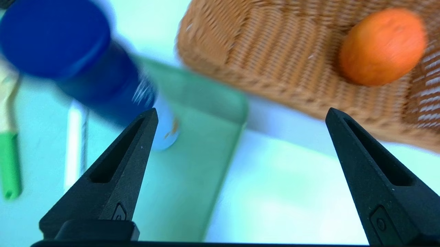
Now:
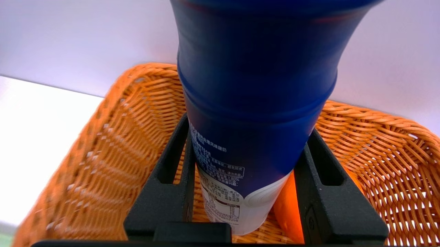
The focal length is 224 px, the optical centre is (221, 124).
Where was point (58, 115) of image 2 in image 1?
out of view
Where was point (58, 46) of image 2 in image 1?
out of view
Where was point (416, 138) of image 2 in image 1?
out of view
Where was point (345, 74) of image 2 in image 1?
out of view
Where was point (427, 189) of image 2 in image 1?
out of view
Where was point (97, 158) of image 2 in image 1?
out of view
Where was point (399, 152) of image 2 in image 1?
out of view
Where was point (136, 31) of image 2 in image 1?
out of view
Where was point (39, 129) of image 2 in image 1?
out of view
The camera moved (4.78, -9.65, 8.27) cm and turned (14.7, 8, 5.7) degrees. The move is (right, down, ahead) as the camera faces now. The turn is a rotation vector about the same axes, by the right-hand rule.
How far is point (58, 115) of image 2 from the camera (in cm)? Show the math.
Same point in image 1: out of view, so can't triangulate
Estimated depth ≈ 27.9 cm
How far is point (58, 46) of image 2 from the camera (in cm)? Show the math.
Same point in image 1: out of view, so can't triangulate
Estimated depth ≈ 23.0 cm
